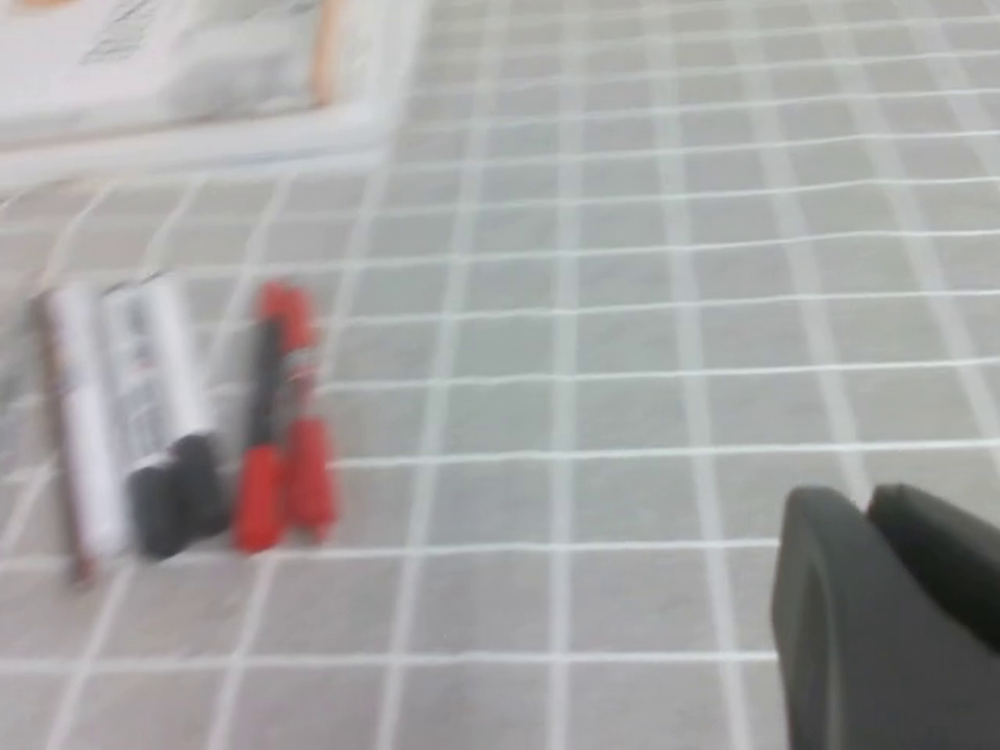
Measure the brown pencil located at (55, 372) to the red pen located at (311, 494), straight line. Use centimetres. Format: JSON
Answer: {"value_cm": 14.5}
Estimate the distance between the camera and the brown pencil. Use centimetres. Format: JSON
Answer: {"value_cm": 38.8}
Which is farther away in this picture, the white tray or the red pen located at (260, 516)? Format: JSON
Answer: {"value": "white tray"}
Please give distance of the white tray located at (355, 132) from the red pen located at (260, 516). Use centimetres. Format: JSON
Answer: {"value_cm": 23.9}
